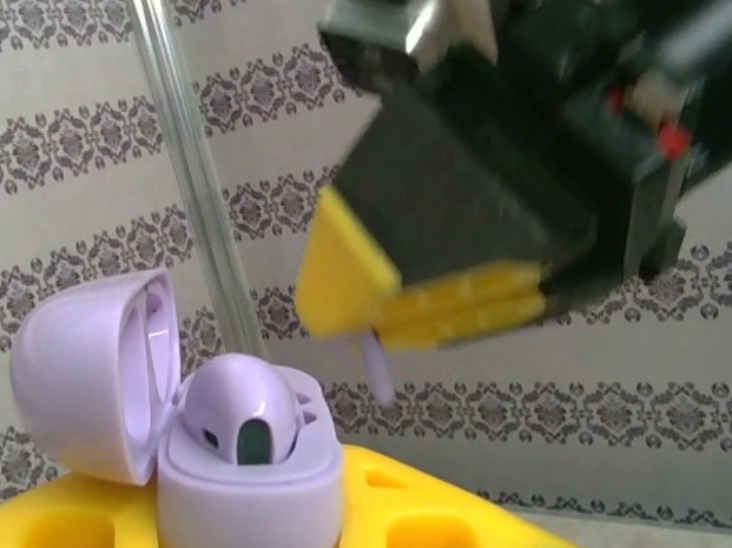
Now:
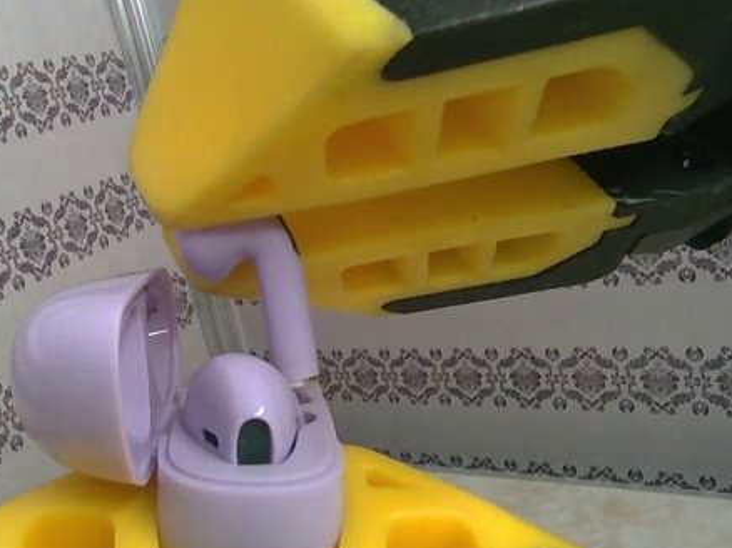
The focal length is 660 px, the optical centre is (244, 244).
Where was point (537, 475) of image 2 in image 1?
[565, 511]
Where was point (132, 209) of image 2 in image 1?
[162, 247]
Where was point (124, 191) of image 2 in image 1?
[155, 229]
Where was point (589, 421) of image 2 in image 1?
[616, 457]
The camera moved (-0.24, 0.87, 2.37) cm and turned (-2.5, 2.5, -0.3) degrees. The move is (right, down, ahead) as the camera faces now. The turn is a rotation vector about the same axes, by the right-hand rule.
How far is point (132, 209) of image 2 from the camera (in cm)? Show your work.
In image 1: (162, 247)
Lens distortion: small
Without the rotation = (162, 247) rotated by (2.5, -2.5, 0.3) degrees = (133, 218)
Disparity in y = 218 - 209 = 9 px, too small to triangulate
Depth ≈ 75.3 cm
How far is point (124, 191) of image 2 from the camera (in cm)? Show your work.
In image 1: (155, 229)
Lens distortion: small
Without the rotation = (155, 229) rotated by (2.5, -2.5, 0.3) degrees = (125, 199)
Disparity in y = 199 - 191 = 8 px, too small to triangulate
Depth ≈ 74.5 cm
